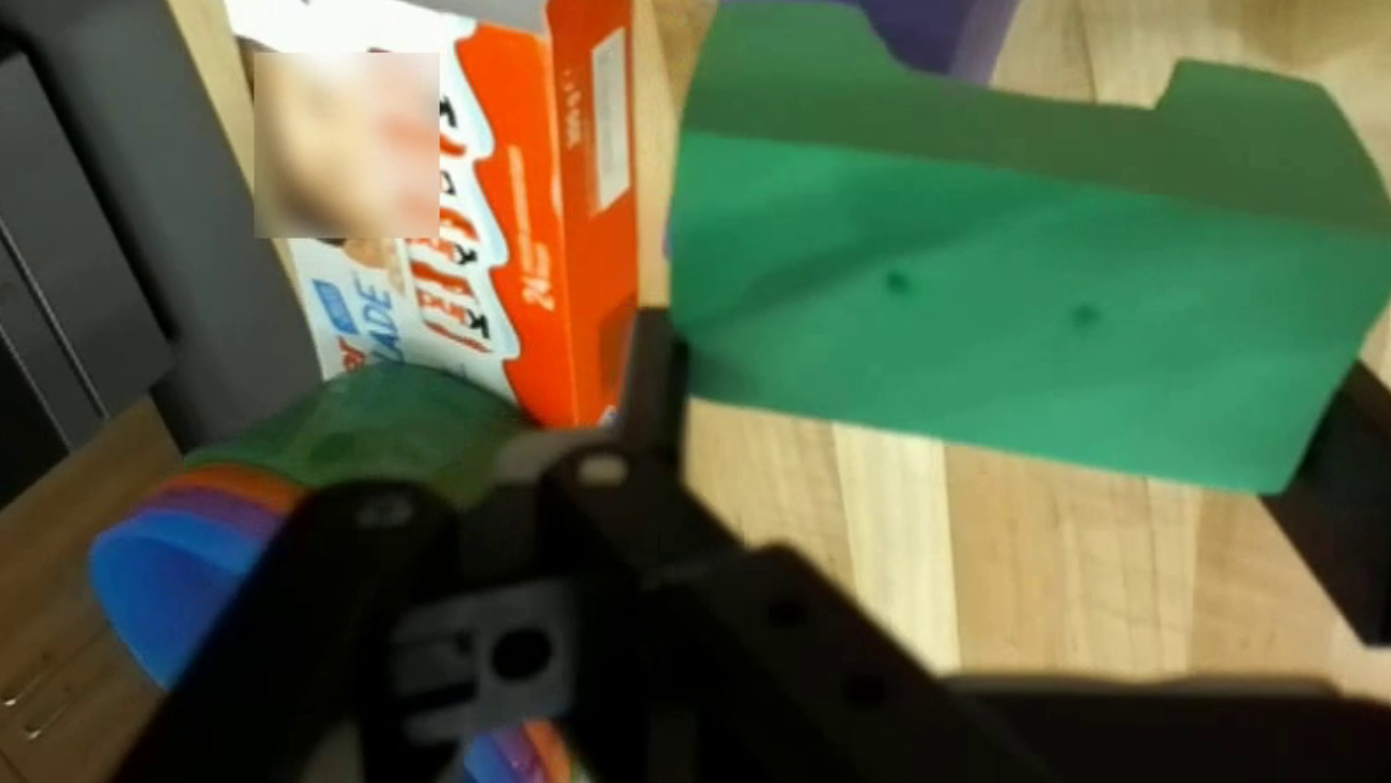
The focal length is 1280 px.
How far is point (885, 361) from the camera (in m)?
0.143
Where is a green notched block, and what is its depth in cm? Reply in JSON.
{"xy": [1045, 277], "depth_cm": 13.5}
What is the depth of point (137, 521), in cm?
25.9
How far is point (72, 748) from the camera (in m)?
2.771
